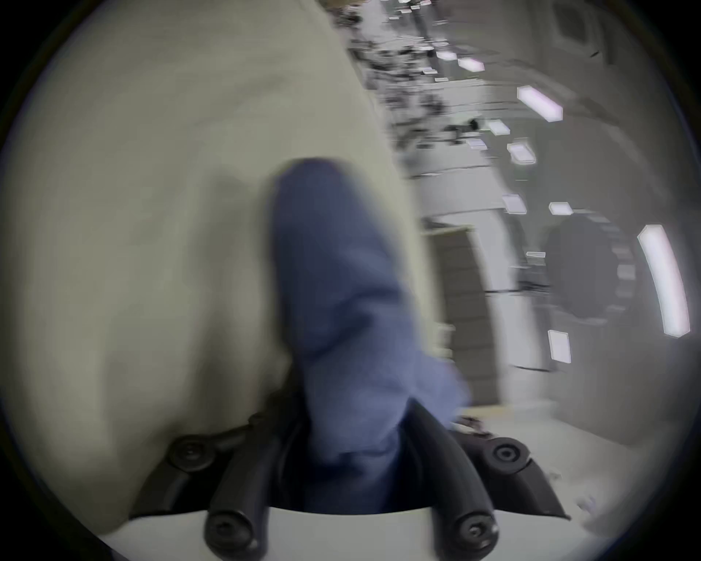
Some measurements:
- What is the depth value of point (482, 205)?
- approximately 2446 millimeters
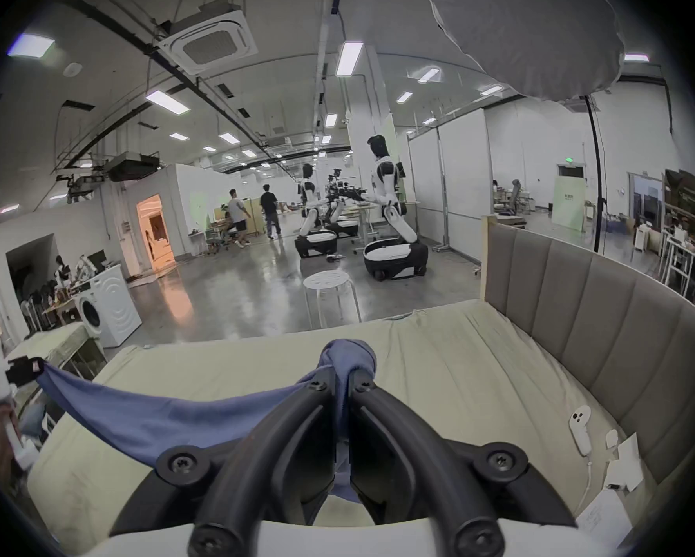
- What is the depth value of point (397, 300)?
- approximately 2025 millimeters
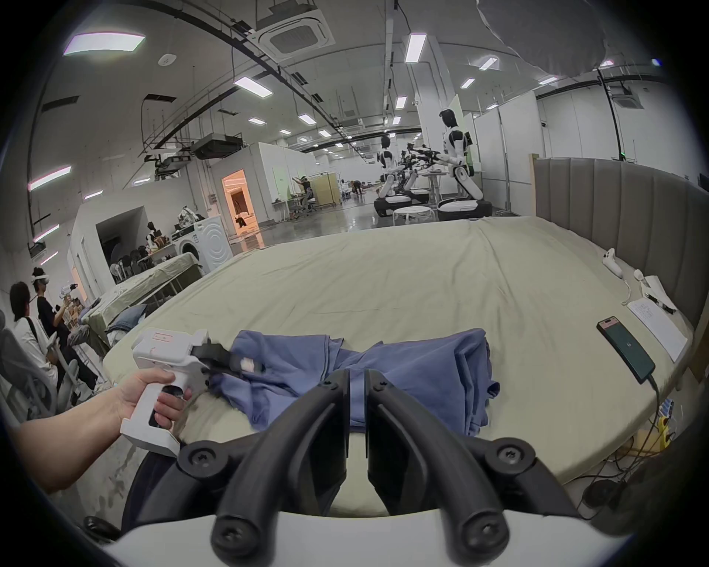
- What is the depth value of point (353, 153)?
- approximately 7013 millimeters
